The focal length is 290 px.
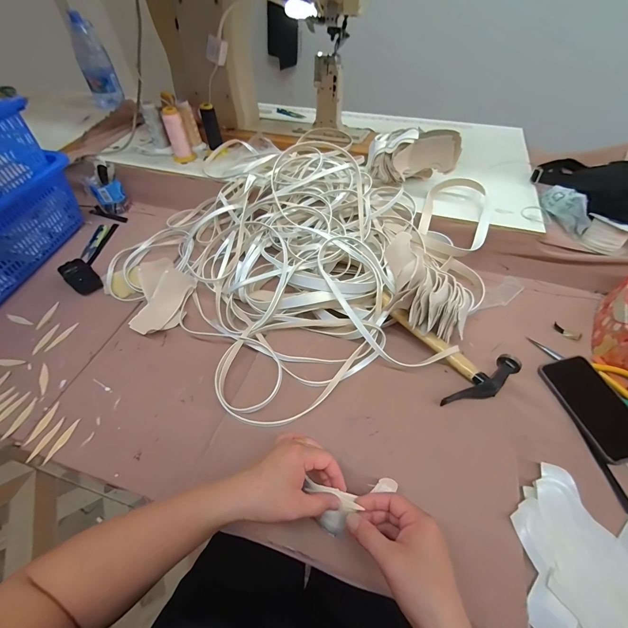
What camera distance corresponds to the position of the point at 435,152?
2.057ft

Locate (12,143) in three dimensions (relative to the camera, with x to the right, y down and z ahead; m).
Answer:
(-0.643, -0.363, 0.627)

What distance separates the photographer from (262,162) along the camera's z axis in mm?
707

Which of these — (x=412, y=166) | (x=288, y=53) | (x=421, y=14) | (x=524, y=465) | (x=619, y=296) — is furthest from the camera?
(x=288, y=53)

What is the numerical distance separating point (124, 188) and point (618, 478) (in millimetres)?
1148

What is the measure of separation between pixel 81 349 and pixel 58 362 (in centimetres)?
4.1

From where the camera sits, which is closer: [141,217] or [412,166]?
[412,166]

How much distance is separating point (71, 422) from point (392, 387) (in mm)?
508

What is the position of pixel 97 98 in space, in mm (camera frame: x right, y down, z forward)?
(-767, -764, 1043)

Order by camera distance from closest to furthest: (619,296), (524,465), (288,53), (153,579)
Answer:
(153,579)
(524,465)
(619,296)
(288,53)

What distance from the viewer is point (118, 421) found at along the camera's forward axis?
46.2 centimetres

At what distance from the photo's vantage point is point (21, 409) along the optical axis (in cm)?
47.7

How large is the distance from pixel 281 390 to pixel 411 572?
0.880ft

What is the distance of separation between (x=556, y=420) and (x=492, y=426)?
0.109m

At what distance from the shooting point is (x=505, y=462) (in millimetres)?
400

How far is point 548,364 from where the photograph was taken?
49.2 cm

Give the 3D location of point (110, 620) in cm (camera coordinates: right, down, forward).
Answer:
(-19.4, 29.3, 28.0)

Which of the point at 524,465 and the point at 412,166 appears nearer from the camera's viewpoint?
the point at 524,465

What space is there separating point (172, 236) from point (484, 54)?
1872 millimetres

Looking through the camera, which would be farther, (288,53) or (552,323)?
(288,53)

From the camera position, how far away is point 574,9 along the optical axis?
130.3 cm

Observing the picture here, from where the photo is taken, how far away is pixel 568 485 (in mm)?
382

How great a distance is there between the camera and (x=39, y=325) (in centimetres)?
58.0
